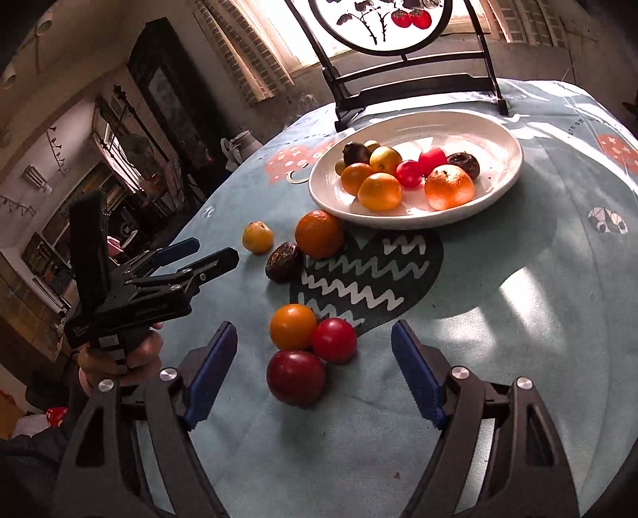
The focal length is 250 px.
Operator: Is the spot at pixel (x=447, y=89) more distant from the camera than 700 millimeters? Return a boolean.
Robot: False
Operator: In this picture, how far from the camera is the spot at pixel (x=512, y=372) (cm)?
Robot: 9.7 centimeters or so.
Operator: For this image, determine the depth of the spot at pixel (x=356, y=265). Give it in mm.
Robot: About 217 millimeters.
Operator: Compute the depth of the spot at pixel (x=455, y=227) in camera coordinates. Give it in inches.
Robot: Roughly 7.3 inches.
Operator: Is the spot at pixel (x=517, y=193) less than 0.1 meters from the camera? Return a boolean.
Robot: False
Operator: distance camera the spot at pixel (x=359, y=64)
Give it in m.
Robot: Roughly 0.855 meters.
